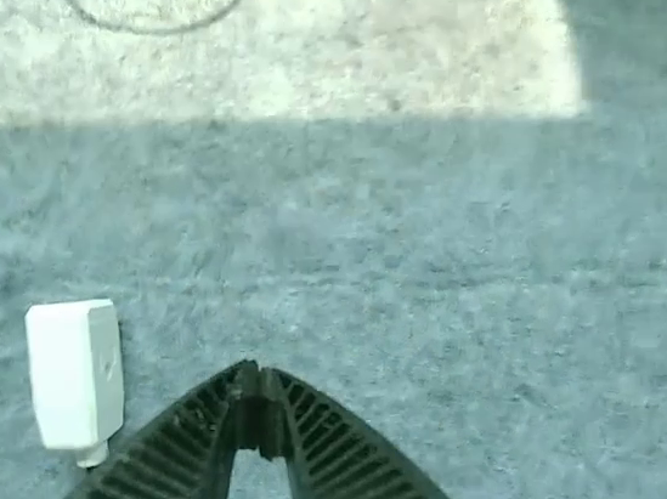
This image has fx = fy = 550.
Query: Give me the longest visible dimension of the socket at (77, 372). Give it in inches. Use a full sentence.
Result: The object referred to as the socket at (77, 372) is roughly 2.3 inches long.
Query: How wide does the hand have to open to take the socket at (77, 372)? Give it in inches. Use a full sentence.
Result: Width-wise, the socket at (77, 372) comes in at 1.2 inches.
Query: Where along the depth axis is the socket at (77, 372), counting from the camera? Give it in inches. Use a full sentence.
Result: Along the camera's viewing axis, the socket at (77, 372) is 7.0 inches out.
